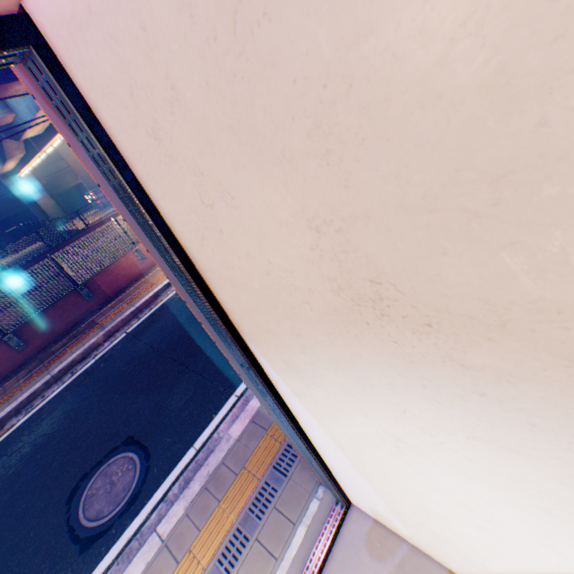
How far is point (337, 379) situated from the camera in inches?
52.4

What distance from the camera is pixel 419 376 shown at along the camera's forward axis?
0.95 m

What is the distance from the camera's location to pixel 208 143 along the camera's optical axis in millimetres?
807

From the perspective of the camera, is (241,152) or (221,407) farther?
(221,407)

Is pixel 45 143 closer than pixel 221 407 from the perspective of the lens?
No

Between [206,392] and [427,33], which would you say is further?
[206,392]

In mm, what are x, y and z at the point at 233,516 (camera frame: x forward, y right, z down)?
(3490, -649, 2787)

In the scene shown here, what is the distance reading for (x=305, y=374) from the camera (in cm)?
152

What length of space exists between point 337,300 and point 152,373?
683 centimetres

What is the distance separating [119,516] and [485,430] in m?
5.40

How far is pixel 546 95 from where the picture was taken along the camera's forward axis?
15.1 inches

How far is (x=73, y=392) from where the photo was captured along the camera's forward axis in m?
7.20

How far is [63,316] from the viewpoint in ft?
31.1

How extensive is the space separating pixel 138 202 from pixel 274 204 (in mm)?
698

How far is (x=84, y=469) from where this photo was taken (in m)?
5.16

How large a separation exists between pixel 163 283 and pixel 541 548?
10.3m

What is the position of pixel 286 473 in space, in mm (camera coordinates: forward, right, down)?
(3646, -6, 2376)

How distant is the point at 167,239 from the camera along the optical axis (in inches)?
50.9

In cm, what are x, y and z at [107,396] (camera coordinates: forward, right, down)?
(656, -411, 251)

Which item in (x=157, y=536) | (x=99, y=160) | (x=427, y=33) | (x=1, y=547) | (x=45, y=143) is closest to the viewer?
(x=427, y=33)

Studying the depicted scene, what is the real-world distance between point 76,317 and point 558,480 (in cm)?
1196

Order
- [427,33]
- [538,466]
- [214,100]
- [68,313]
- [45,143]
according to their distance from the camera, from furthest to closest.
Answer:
[45,143]
[68,313]
[538,466]
[214,100]
[427,33]

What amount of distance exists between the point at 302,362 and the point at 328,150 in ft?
3.48
